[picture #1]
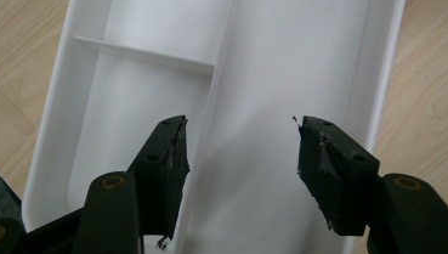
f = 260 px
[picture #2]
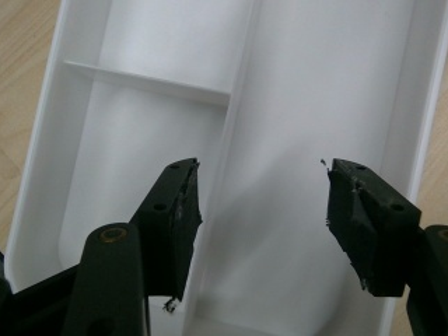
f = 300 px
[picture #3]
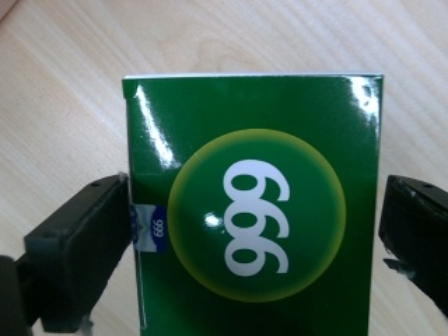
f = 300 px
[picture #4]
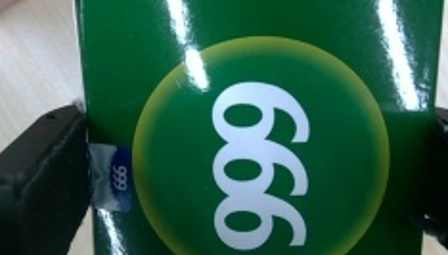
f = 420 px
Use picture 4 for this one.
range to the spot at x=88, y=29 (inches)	3.3
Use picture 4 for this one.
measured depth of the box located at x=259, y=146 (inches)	3.5
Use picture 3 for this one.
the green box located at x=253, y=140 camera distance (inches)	3.0
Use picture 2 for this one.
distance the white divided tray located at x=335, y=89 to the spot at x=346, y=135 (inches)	0.9
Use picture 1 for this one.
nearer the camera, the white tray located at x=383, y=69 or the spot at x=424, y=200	spot at x=424, y=200
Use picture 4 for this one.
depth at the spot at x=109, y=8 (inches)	3.2
